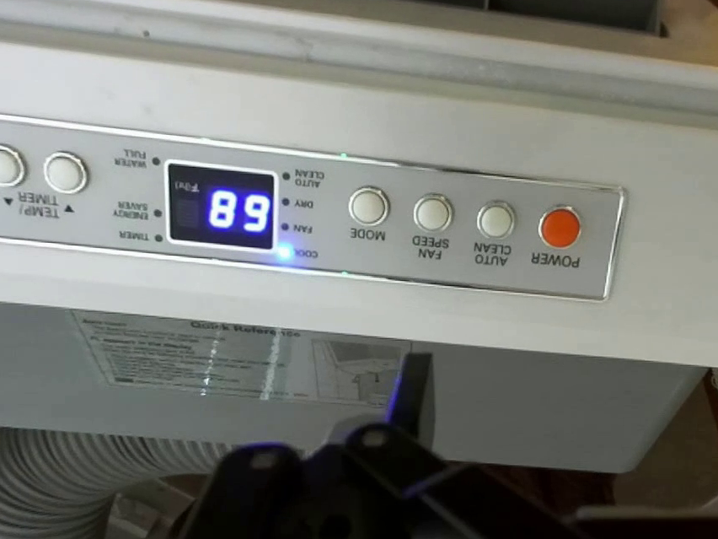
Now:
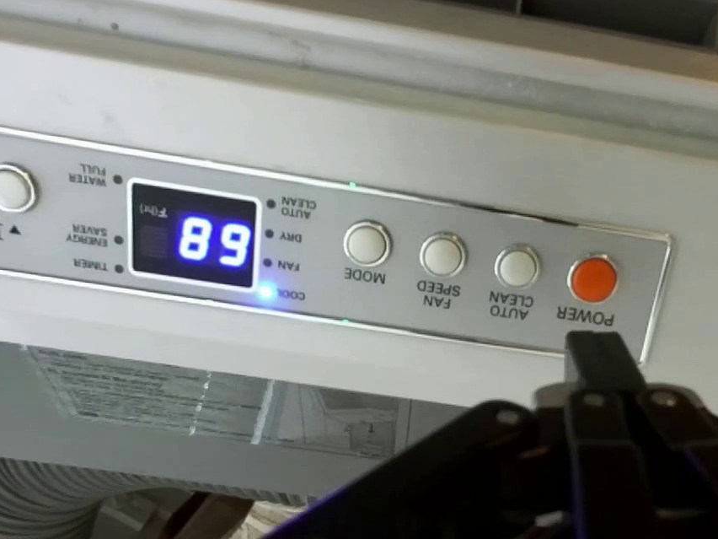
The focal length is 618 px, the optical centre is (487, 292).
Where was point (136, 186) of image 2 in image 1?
[171, 166]
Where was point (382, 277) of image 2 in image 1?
[382, 235]
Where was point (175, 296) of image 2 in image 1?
[207, 260]
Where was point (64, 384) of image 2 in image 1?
[104, 352]
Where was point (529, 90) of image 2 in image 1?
[498, 72]
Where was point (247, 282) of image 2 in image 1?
[268, 245]
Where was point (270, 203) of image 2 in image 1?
[286, 176]
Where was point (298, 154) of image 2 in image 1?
[308, 133]
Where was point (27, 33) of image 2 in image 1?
[75, 41]
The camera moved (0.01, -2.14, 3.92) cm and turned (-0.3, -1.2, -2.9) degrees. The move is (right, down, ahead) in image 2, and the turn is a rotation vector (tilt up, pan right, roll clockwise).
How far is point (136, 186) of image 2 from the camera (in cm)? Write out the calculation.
Match in image 1: (171, 166)
Lens distortion: small
Without the rotation = (171, 166) rotated by (0.3, 1.2, 2.9) degrees = (194, 149)
Disparity in x = 194 - 136 = 58 px
Pixels from centre = 194 - 487 = -293 px
Depth = (focal length · move right - pixels from centre · move ahead) / disparity = (618 · 0.01 - (-293) · 3.92) / 58 = (6.18 - (-1148.56)) / 58 = 1154.74 / 58 = 19.9 cm
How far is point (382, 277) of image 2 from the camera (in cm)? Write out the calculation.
Match in image 1: (382, 235)
Lens distortion: small
Without the rotation = (382, 235) rotated by (0.3, 1.2, 2.9) degrees = (398, 227)
Disparity in y = 227 - 277 = -50 px
Pixels from centre = 227 - 292 = -65 px
Depth = (focal length · move down - pixels from centre · move ahead) / disparity = (618 · (-2.14) - (-65) · 3.92) / (-50) = (-1322.52 - (-254.8)) / (-50) = -1067.72 / (-50) = 21.4 cm
